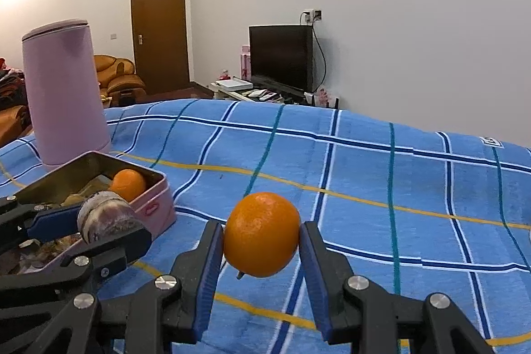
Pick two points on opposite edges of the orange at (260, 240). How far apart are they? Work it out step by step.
Physical size ≈ 3.8 cm
Endpoints: (257, 277), (265, 192)
Size in pixels = sqrt((265 - 257)^2 + (277 - 192)^2) = 85 px
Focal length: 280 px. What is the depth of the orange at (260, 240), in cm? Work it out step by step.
Distance = focal length * physical size / size in pixels = 280 * 3.8 / 85 = 12.5 cm
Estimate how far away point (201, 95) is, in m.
3.871
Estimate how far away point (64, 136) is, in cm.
34.7
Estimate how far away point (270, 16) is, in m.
2.102
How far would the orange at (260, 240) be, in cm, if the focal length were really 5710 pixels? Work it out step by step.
Distance = focal length * physical size / size in pixels = 5710 * 3.8 / 85 = 255.3 cm
